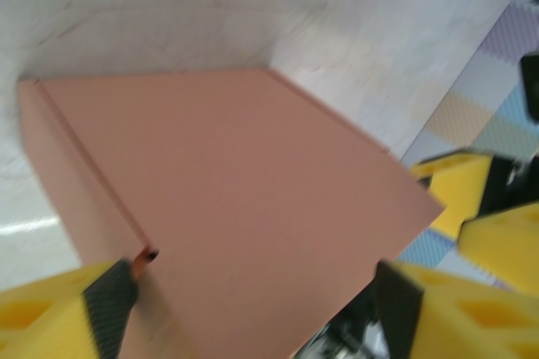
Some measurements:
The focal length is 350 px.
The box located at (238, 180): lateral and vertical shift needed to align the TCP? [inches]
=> left by 0.2 / up by 0.1
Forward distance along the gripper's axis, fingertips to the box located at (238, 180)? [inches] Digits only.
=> 1.8
